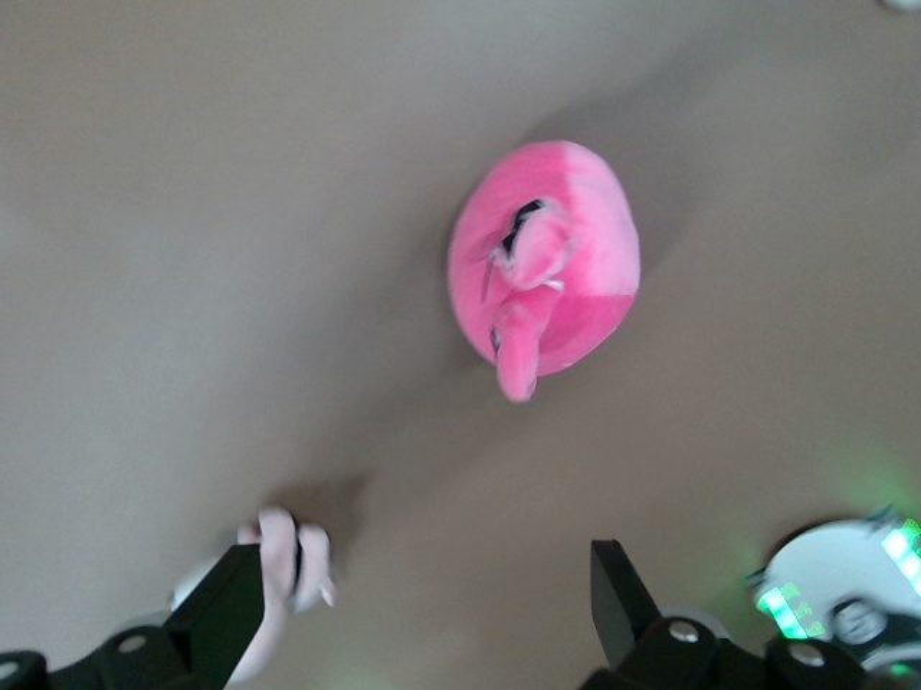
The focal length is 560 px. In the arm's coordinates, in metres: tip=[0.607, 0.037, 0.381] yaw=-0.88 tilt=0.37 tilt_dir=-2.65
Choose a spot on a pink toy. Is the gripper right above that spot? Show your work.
Pink toy: at (546, 273)
Where the gripper would land: (473, 253)
Error right in the image ≈ 0.048 m
Error up in the image ≈ 0.012 m (measured in the arm's xy plane; from this camera angle, the point appears below the landing spot)
Image right, in the arm's axes = (cos(yaw), sin(yaw)) = (cos(-0.88), sin(-0.88)) = (0.637, -0.771)
Image up, in the arm's axes = (-sin(yaw), cos(yaw)) = (0.771, 0.637)
Move = error right × image right + error up × image up = 0.048 × (0.637, -0.771) + 0.012 × (0.771, 0.637) = (0.040, -0.029) m
Goal = tip + move = (0.607, 0.037) + (0.040, -0.029) = (0.647, 0.008) m
Distance to move = √(0.040² + (-0.029)²) = 0.049 m
Lined up (within 0.02 m)? 0.049 ≥ 0.02, so no
